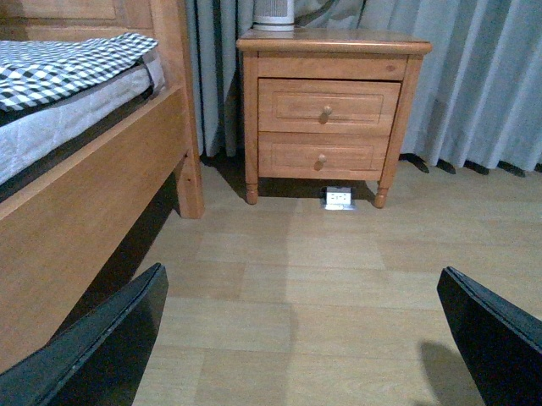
What distance separates point (264, 205) from the camera in mm? Tell me briefly. Answer: The depth is 1088 mm.
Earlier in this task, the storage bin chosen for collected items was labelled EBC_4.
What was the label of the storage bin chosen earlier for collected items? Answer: The storage bin was labelled EBC_4.
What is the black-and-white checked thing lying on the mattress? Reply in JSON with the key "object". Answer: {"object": "a piece of checked fabric bedding"}
How far from the camera would you say point (82, 221) is in mm? Tell me briefly. Answer: The depth is 430 mm.
Compare the depth of point (51, 65) and the pale wooden floor at (339, 280). Which is farther? Tell me briefly. Answer: The pale wooden floor at (339, 280), by depth.
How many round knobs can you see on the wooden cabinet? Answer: There are two round knobs on the cabinet.
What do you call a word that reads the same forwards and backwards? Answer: A word that reads the same in both directions is called a palindrome.
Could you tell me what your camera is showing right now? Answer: I see a bedroom with a wooden bed on the left, a small wooden cabinet with drawers in front of a pale blue-grey curtain, a small whitish object on the floor beneath the cabinet, and two dark gripper fingers at the edges.
between point (41, 201) and point (144, 166) which is further from camera
Tell me briefly. Answer: Point (144, 166) is further.
